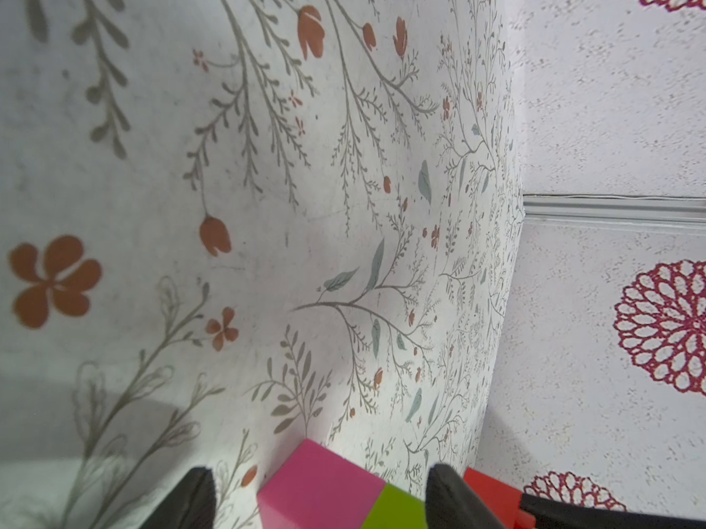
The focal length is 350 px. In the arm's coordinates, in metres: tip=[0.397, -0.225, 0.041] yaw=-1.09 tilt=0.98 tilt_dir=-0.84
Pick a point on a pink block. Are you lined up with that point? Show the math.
Pink block: at (357, 522)
Where the gripper would land if lowered straight down: (238, 433)
Error right in the picture ~ 0.016 m
Error up in the picture ~ -0.026 m
Picture right, in the arm's axes = (cos(yaw), sin(yaw)) = (cos(-1.09), sin(-1.09)) = (0.462, -0.887)
Picture up, in the arm's axes = (-sin(yaw), cos(yaw)) = (0.887, 0.462)
Move = error right * picture right + error up * picture up = 0.016 * (0.462, -0.887) + (-0.026) * (0.887, 0.462) = (-0.016, -0.026) m
Goal = tip + move = (0.397, -0.225) + (-0.016, -0.026) = (0.381, -0.251) m
Length of the move = sqrt((-0.016)**2 + (-0.026)**2) = 0.031 m
Lined up (within 0.02 m)? 0.031 >= 0.02, so no
